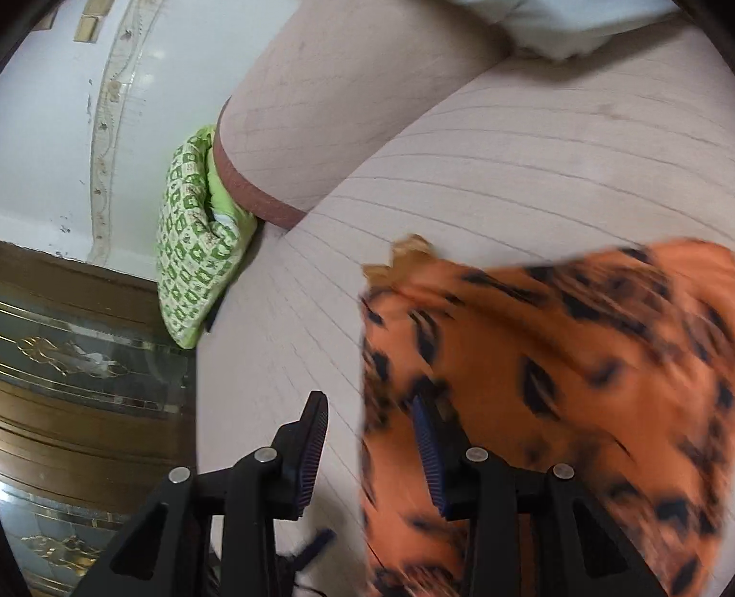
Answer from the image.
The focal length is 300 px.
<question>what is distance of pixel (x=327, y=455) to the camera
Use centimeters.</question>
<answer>24.4 cm.</answer>
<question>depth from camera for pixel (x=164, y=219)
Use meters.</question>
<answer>0.543 m.</answer>
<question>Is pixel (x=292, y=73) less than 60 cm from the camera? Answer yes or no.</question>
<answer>Yes.</answer>
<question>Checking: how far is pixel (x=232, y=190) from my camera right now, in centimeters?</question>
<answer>49.1 cm.</answer>
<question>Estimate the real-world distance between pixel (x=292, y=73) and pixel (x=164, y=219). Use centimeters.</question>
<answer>45.1 cm.</answer>
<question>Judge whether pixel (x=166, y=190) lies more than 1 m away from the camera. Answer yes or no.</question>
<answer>No.</answer>
